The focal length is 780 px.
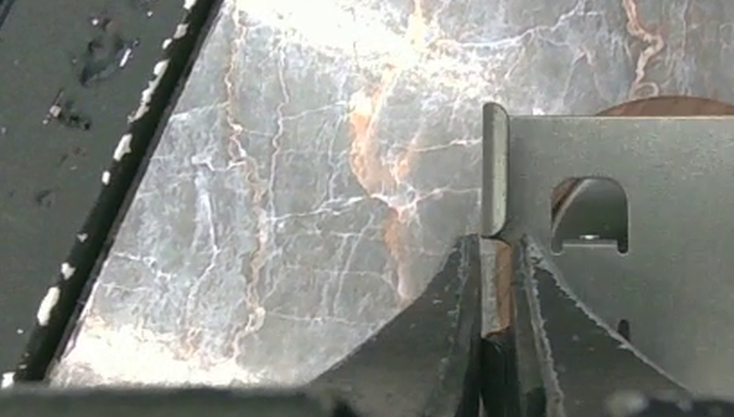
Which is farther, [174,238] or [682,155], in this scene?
[174,238]

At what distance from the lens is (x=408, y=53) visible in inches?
8.13

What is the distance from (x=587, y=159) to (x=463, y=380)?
0.079 metres

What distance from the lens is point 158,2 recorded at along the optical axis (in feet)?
0.680

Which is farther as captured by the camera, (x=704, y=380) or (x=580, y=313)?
(x=704, y=380)

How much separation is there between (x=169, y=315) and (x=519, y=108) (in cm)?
10.3

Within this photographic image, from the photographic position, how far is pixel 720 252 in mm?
143

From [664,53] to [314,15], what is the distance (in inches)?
3.82

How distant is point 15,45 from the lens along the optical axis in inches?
8.12

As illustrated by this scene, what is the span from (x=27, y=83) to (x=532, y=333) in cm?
15.8

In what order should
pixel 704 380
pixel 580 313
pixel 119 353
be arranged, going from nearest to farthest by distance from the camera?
pixel 580 313 < pixel 704 380 < pixel 119 353

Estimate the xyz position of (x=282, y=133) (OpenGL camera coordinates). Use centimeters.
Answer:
(-2.1, 1.9, -20.5)

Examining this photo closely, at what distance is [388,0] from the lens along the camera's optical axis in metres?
0.207

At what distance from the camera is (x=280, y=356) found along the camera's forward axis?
0.202 meters

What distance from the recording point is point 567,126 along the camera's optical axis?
0.151 metres

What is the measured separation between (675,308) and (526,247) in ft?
0.122

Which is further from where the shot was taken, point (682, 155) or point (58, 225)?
point (58, 225)

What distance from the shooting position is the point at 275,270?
20.4 cm

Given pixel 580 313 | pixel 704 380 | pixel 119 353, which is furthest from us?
pixel 119 353

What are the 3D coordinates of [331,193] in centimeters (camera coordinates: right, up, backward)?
(-0.8, 0.4, -20.5)

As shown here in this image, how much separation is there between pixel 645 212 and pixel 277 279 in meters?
0.096

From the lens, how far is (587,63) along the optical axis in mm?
206

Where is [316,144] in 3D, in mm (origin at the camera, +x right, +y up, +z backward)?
(-12, 17, -205)
